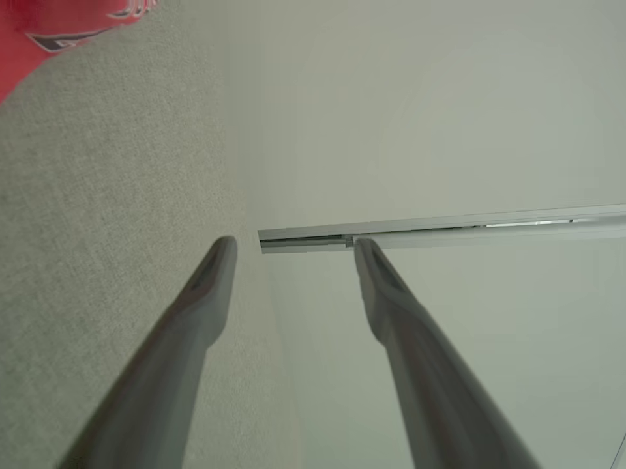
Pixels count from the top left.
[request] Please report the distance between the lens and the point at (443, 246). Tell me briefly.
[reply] From where the picture was taken, the point at (443, 246) is about 0.720 meters away.
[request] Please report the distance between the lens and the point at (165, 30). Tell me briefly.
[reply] From where the picture was taken, the point at (165, 30) is about 0.229 meters away.
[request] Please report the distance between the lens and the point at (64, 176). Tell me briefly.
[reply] From where the picture was taken, the point at (64, 176) is about 0.142 meters away.
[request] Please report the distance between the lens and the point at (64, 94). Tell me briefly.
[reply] From where the picture was taken, the point at (64, 94) is about 0.142 meters away.
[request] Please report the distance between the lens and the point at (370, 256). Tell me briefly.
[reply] From where the picture was taken, the point at (370, 256) is about 0.095 meters away.
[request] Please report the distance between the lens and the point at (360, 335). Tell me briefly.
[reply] From where the picture was taken, the point at (360, 335) is about 0.873 meters away.
